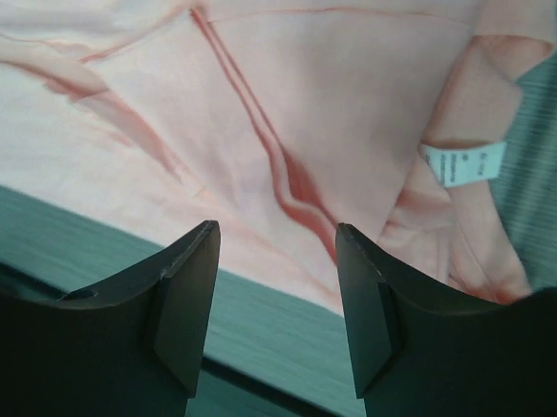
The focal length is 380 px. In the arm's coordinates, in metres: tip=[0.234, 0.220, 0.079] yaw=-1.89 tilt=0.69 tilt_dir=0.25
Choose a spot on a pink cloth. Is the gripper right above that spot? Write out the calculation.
Pink cloth: at (254, 94)
Where the gripper would land: (325, 188)
Error right in the image ≈ -0.042 m
Error up in the image ≈ 0.048 m
Image right, in the arm's axes = (cos(yaw), sin(yaw)) = (cos(-1.89), sin(-1.89)) = (-0.314, -0.949)
Image up, in the arm's axes = (-sin(yaw), cos(yaw)) = (0.949, -0.314)
Move = error right * image right + error up * image up = -0.042 * (-0.314, -0.949) + 0.048 * (0.949, -0.314) = (0.059, 0.025) m
Goal = tip + move = (0.234, 0.220) + (0.059, 0.025) = (0.293, 0.245) m
Length of the move = sqrt(0.059^2 + 0.025^2) = 0.064 m
Lined up (within 0.02 m)? 0.064 >= 0.02, so no
